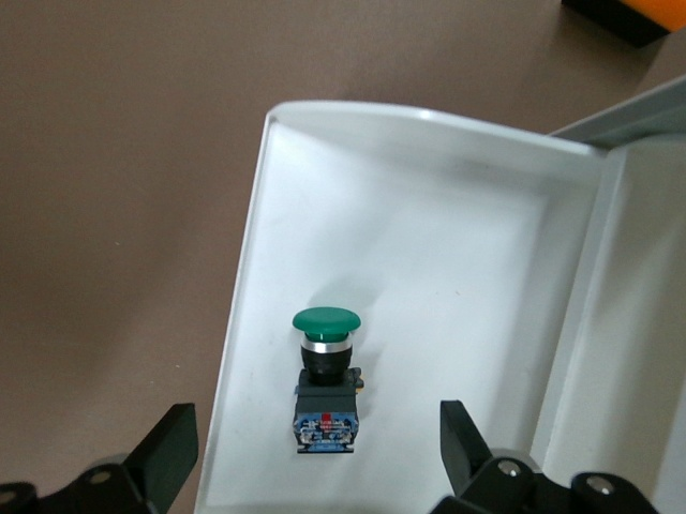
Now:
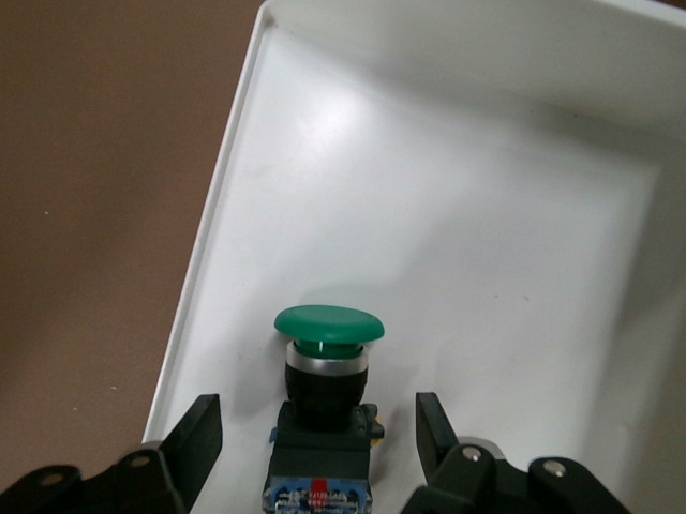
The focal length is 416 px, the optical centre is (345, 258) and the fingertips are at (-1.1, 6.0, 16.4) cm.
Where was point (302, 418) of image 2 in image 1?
[313, 378]
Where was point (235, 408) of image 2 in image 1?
[270, 375]
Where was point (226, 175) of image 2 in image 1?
[253, 226]
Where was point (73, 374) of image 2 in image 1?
[147, 358]
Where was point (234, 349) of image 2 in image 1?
[267, 338]
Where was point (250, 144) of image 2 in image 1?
[268, 203]
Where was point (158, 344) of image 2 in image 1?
[207, 333]
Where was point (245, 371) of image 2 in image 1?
[275, 351]
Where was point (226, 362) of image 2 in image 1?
[263, 346]
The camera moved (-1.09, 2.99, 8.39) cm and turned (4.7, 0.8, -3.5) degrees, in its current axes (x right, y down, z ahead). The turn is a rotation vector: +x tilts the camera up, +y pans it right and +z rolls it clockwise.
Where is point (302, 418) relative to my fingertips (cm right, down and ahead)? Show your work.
Match in image 1: (313, 378)
Lens distortion: small
With the camera's turn undone = (313, 378) rotated by (-4.7, -0.8, 3.5) degrees = (298, 414)
Parallax in x = 298 - 302 = -4 px, too small to triangulate
Depth by eye: about 13.9 cm
Right of the camera = (x - centre x) * depth / focal length = (302 - 345) * 13.9 / 416 = -1.4 cm
Down from the camera = (y - centre y) * depth / focal length = (418 - 258) * 13.9 / 416 = 5.3 cm
Offset = (right, down, depth) - fingertips = (-1.4, 5.3, 13.9) - (-1.1, 6.0, 16.4) = (-0.3, -0.7, -2.5) cm
Would closing now pinch that exact spot? yes
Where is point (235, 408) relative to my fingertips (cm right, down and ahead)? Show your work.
Match in image 1: (270, 375)
Lens distortion: small
With the camera's turn undone = (270, 375) rotated by (-4.7, -0.8, 3.5) degrees = (254, 408)
Parallax in x = 254 - 235 = 19 px
Pixels from centre = 254 - 345 = -91 px
Depth = (focal length * move right - pixels from centre * move ahead) / parallax = (416 * (-1.09) - (-91) * 8.39) / 19 = (-453.44 - (-763.49)) / 19 = 310.05 / 19 = 16.3 cm
Right of the camera = (x - centre x) * depth / focal length = (235 - 345) * 16.3 / 416 = -4.3 cm
Down from the camera = (y - centre y) * depth / focal length = (408 - 258) * 16.3 / 416 = 5.9 cm
Offset = (right, down, depth) - fingertips = (-4.3, 5.9, 16.3) - (-1.1, 6.0, 16.4) = (-3.2, -0.1, -0.1) cm
Would closing now pinch that exact spot? maybe
